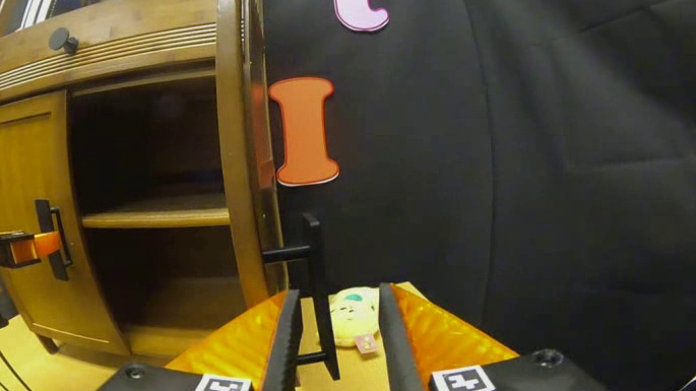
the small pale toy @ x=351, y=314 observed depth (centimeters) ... 70.9
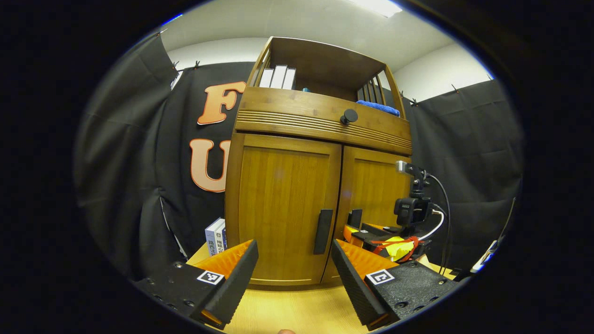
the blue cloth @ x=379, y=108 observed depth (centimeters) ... 43.1
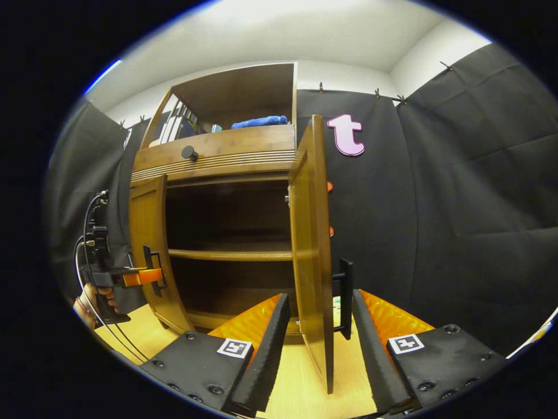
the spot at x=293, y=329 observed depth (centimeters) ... 50.1
